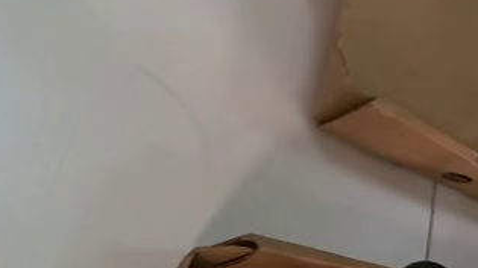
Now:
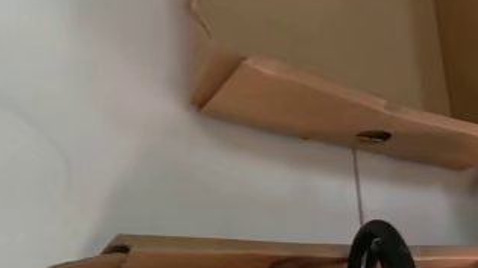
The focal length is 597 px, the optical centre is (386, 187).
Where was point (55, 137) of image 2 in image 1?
[202, 127]
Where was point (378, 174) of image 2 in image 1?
[451, 207]
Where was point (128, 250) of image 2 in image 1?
[256, 247]
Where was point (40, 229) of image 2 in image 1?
[177, 203]
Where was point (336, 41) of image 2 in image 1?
[442, 80]
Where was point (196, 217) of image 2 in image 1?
[297, 216]
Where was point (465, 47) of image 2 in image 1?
out of view
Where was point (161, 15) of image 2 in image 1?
[303, 34]
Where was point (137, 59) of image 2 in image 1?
[277, 70]
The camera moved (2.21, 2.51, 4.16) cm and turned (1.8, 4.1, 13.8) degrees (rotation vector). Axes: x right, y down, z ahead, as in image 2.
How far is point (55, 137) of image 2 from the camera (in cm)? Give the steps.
Same point in image 1: (202, 127)
Lens distortion: small
With the camera's turn undone = (202, 127) rotated by (-1.8, -4.1, -13.8) degrees = (148, 196)
Disparity in x = 148 - 55 = 93 px
Pixels from centre = 148 - 386 = -238 px
Depth = (focal length × move right - pixels from centre × move ahead) / disparity = (597 × 2.21 - (-238) × 4.16) / 93 = (1319.37 - (-990.08)) / 93 = 2309.45 / 93 = 24.8 cm
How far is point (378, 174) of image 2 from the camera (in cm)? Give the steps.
Same point in image 1: (451, 207)
Lens distortion: small
With the camera's turn undone = (451, 207) rotated by (-1.8, -4.1, -13.8) degrees = (414, 215)
Disparity in y = 215 - 174 = 41 px
Pixels from centre = 215 - 187 = 28 px
Depth = (focal length × move down - pixels from centre × move ahead) / disparity = (597 × 2.51 - 28 × 4.16) / 41 = (1498.47 - 116.48) / 41 = 1381.99 / 41 = 33.7 cm
